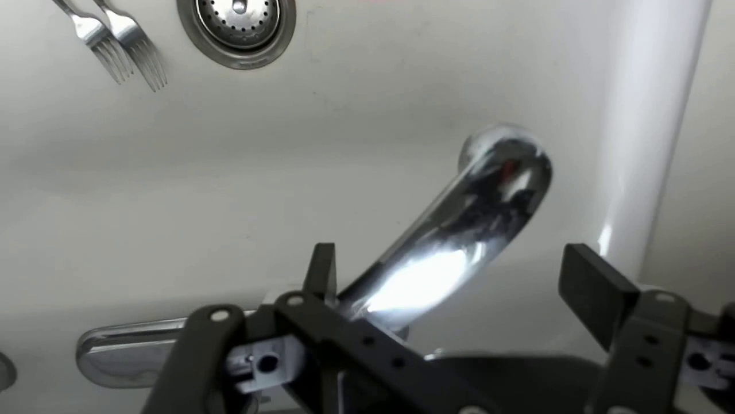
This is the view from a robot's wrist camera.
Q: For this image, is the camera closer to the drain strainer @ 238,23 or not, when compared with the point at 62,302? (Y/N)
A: N
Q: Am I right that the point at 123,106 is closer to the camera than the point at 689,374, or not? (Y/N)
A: N
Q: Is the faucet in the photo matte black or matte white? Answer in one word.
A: Chrome
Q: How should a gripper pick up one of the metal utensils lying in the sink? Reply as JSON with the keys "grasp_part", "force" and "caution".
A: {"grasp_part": "handle", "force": "gentle but firm", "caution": "keep clear of the pointed ends and the neighbouring utensil"}
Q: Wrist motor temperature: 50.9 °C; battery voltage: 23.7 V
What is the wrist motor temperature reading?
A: The wrist motor temperature is 50.9 °C.
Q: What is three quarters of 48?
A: It is 36.
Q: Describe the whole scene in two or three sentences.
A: The camera looks down into a pale sink, with a shiny chrome faucet reaching over it. Two forks lie in the basin near a metal drain strainer. Dark gripper jaws show along the bottom of the view.
